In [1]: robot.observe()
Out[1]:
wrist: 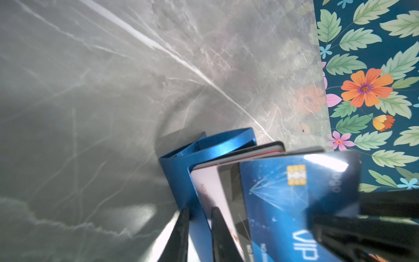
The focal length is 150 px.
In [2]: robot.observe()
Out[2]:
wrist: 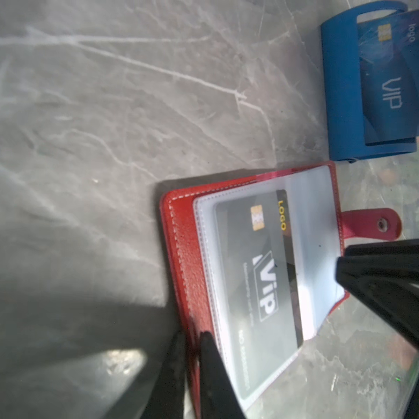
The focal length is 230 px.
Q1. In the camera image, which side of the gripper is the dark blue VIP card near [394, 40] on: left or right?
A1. Right.

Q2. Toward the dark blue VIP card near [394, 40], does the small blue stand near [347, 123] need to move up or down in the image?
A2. Up.

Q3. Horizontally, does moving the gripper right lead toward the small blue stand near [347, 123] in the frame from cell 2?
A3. Yes.

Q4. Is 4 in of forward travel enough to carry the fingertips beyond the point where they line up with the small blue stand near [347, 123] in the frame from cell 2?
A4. No.

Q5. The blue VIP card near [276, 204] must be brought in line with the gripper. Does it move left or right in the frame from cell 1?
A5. Left.

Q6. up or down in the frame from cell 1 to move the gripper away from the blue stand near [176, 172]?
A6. Down.

